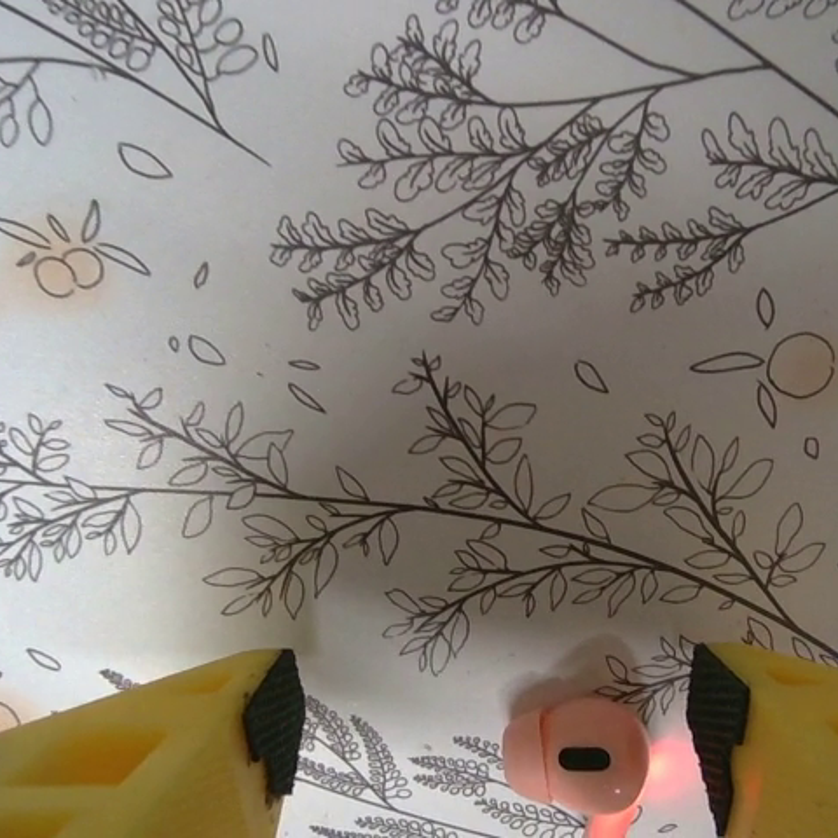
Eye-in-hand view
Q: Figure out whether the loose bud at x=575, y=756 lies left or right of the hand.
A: right
